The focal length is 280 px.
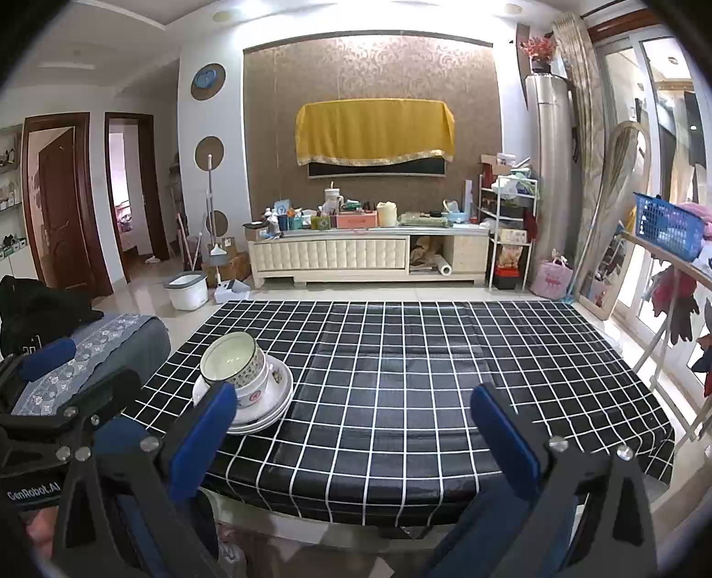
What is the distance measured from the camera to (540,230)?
1669mm

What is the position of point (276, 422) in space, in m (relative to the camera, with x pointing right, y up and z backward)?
(-0.131, -0.217, -0.410)

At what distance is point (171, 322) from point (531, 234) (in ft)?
8.293

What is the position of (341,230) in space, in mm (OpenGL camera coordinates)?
(-93, 385, -1819)

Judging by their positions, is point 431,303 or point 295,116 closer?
point 431,303

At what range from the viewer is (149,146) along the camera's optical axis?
2.511 meters

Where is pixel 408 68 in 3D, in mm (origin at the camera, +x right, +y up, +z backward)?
(391, 1664, -1594)

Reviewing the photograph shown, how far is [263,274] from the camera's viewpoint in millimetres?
1987

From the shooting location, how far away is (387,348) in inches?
23.53

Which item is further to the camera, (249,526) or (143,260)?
(143,260)

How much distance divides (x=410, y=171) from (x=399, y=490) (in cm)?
198.2

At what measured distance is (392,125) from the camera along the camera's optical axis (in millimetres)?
1750

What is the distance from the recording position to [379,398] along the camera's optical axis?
460 mm

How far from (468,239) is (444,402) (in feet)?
5.262

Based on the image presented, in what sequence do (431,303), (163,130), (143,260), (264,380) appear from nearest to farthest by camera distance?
(264,380) < (431,303) < (163,130) < (143,260)

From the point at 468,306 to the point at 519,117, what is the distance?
1933 millimetres

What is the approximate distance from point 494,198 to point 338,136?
3.889 feet

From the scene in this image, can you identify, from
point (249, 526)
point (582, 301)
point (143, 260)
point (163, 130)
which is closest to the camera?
point (249, 526)

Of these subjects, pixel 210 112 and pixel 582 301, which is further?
pixel 210 112

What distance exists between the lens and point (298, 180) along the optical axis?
2027 millimetres

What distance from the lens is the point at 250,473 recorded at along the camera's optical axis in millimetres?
311

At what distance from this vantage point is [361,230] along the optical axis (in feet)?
5.939

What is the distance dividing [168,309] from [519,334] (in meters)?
2.138
